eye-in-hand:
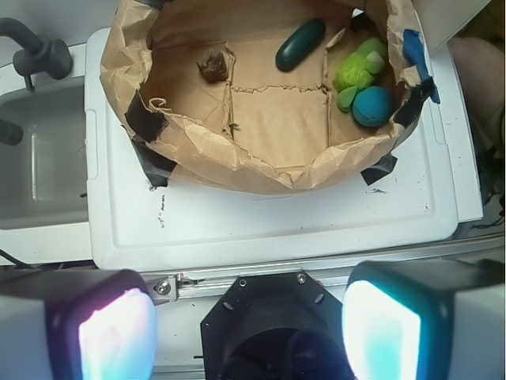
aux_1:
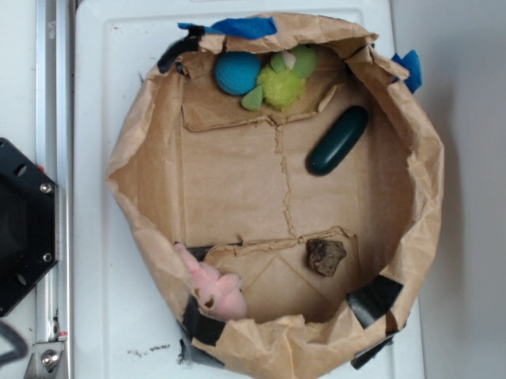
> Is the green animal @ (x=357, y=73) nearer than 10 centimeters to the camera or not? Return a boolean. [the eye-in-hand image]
false
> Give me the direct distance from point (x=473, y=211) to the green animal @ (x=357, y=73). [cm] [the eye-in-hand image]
20.6 centimeters
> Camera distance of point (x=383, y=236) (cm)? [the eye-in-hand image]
27.2 centimeters
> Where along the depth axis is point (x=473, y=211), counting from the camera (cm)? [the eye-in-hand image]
27.4 centimeters
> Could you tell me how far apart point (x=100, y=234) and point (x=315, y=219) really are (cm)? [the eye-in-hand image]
23.3 centimeters
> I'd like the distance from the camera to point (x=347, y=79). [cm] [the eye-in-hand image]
26.1 centimeters
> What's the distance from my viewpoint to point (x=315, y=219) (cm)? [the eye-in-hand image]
27.6 centimeters
